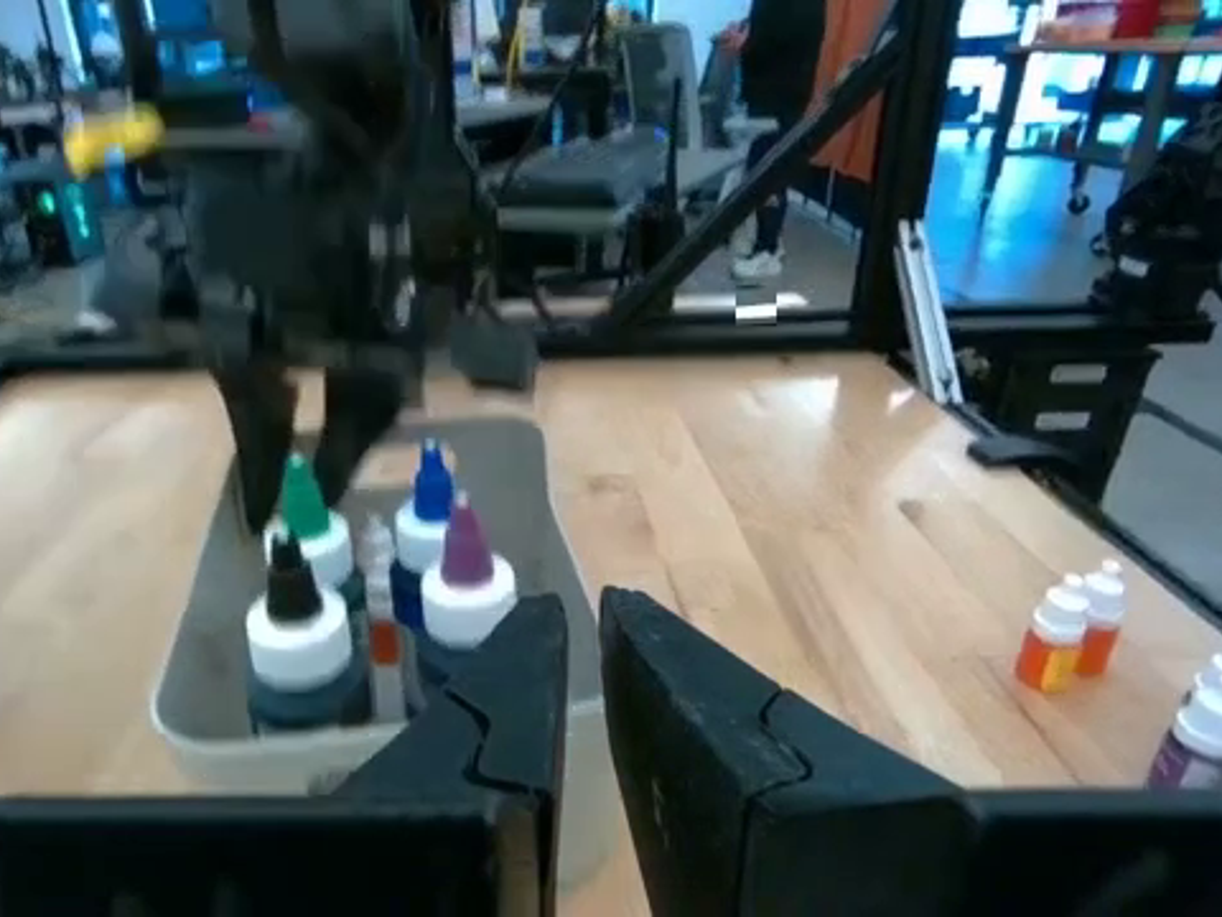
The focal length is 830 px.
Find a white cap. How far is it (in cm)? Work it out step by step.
Position in the image: (301, 650)
Edge pixels: (247, 648), (348, 635)
Size in pixels = √((348 - 247)² + (648 - 635)²) = 102 px
Actual size ≈ 2.8 cm
Depth = focal length × actual size / size in pixels = 830 × 2.8 / 102 = 22.8 cm
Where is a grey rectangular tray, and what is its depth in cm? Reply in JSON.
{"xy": [240, 762], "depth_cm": 21.2}
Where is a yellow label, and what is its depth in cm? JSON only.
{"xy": [1065, 653], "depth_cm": 32.3}
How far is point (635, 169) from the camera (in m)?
1.036
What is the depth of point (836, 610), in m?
0.383
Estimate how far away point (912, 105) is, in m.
0.615
